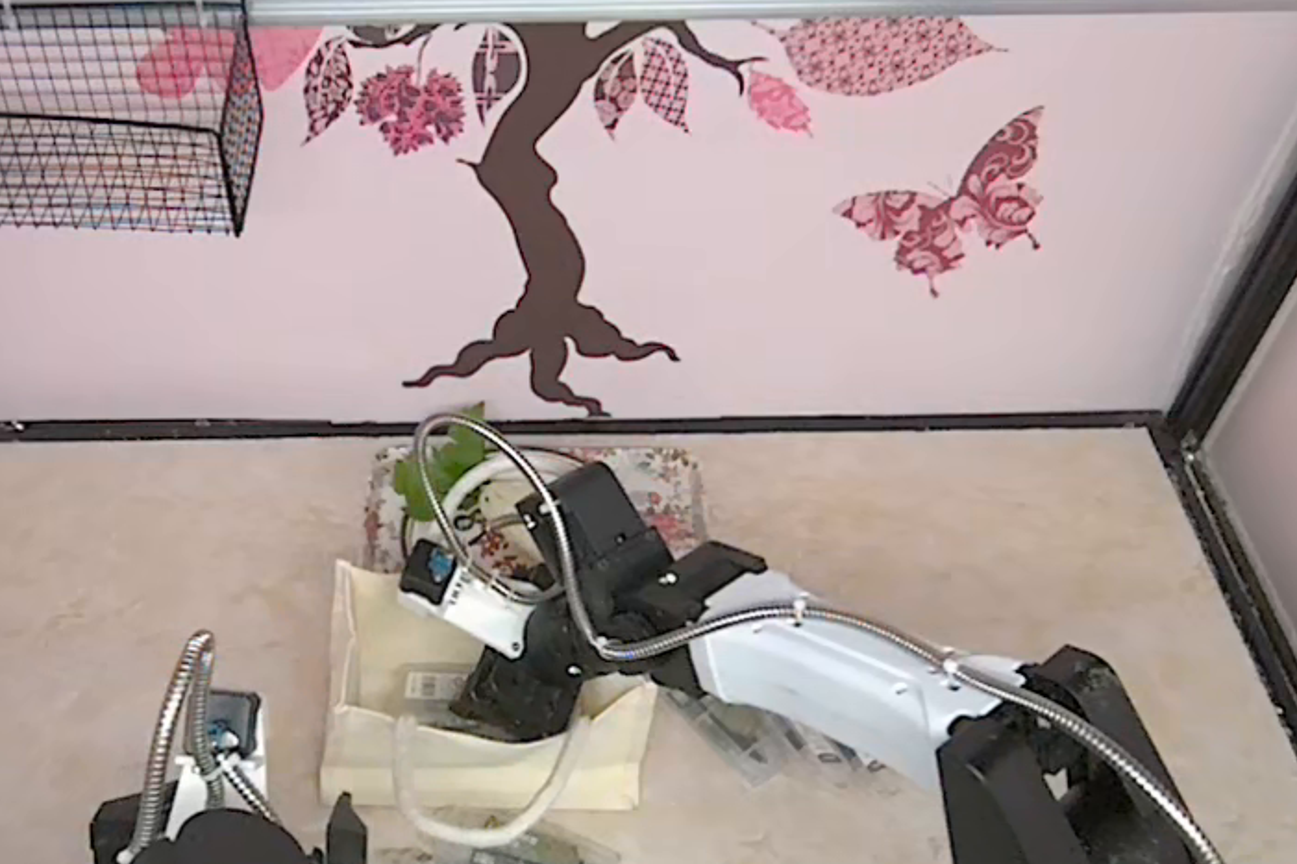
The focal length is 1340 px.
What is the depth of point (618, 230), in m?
1.141
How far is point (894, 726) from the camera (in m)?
0.604
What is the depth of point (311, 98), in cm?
103.4
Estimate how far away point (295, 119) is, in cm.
104.0
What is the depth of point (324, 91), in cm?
103.1
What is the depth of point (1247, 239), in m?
1.142
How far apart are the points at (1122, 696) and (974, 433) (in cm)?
69.1
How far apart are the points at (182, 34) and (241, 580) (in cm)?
42.9
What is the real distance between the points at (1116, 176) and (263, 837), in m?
0.926
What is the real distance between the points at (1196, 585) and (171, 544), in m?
0.870
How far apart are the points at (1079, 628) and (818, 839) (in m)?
0.301
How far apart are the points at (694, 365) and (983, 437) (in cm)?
27.4
